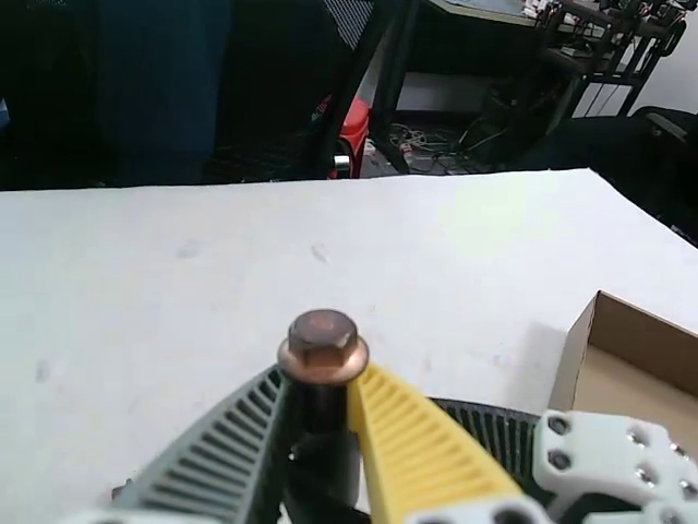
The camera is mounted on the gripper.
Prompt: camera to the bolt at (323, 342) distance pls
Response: 0.112 meters

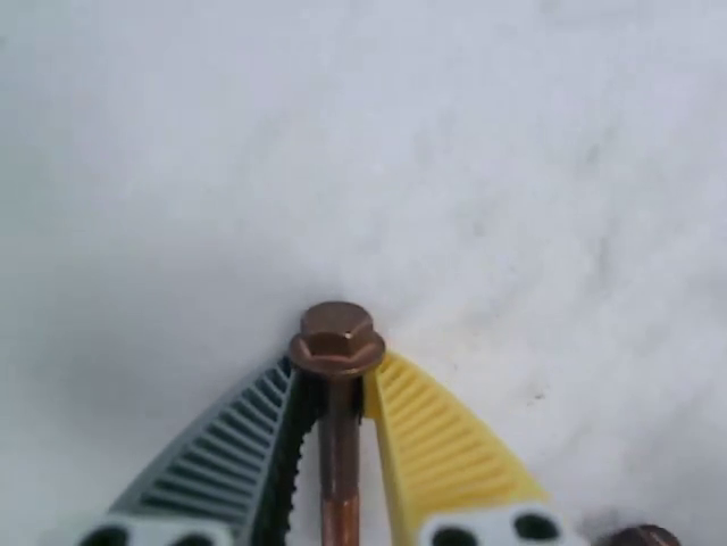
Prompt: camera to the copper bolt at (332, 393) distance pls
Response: 0.111 meters

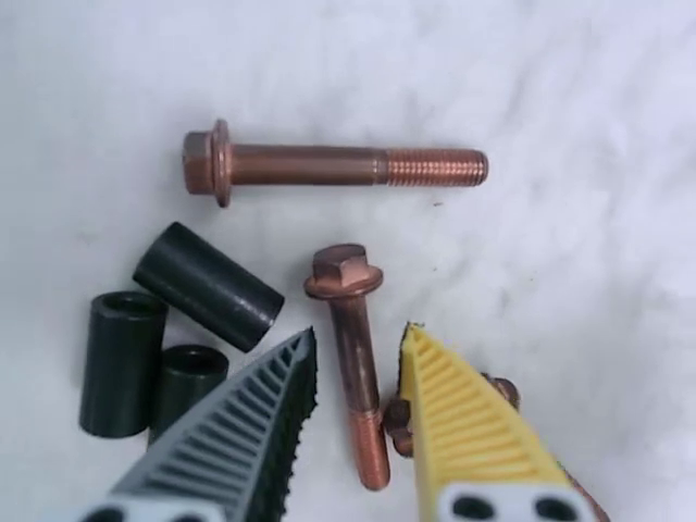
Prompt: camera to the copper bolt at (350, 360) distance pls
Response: 0.141 meters

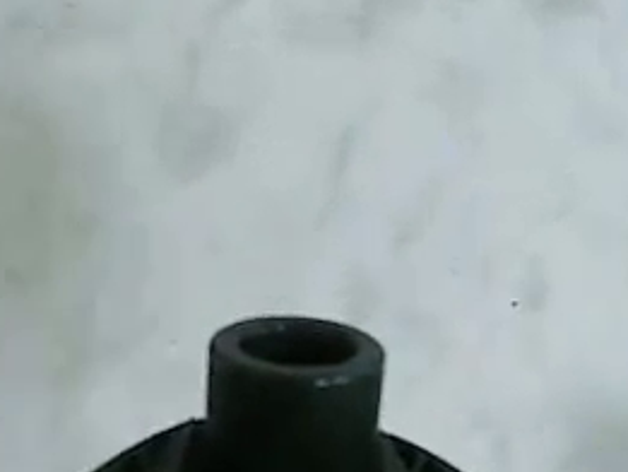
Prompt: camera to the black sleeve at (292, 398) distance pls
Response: 0.115 meters

